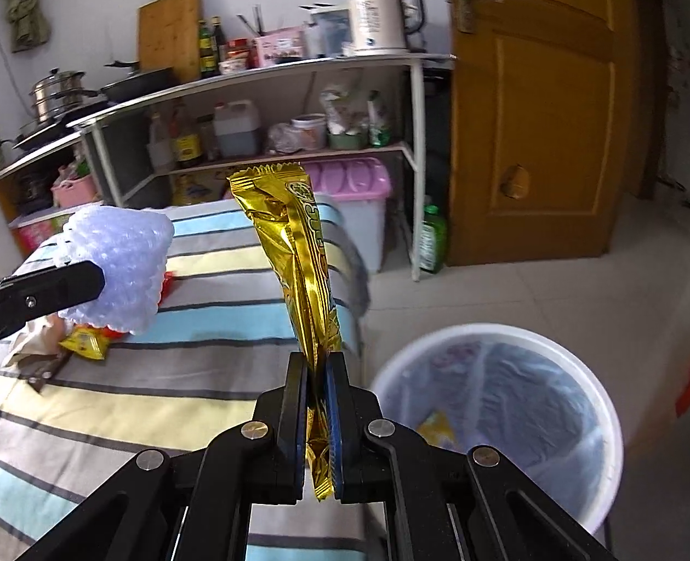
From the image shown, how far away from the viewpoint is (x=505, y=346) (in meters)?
0.32

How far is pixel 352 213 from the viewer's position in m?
1.02

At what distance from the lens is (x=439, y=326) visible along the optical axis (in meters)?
0.98

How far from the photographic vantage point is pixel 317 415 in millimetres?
114

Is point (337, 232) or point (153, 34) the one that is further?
point (153, 34)

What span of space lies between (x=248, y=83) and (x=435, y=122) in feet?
2.37

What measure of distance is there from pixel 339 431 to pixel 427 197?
1.15 m

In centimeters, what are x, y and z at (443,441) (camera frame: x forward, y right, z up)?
(37.5, 12.7, -19.9)

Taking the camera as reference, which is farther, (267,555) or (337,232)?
(337,232)

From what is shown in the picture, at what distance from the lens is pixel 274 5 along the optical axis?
0.95 m

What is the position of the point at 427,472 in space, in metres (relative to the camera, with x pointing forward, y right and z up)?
(0.063, 0.019, -0.041)

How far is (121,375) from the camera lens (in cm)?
23.6

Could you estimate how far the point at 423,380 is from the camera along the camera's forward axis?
325 millimetres

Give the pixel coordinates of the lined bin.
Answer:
(496, 405)

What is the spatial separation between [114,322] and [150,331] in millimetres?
167

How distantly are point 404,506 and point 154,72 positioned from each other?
1.28 m

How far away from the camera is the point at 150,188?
1176 mm

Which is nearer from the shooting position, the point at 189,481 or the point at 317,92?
the point at 189,481
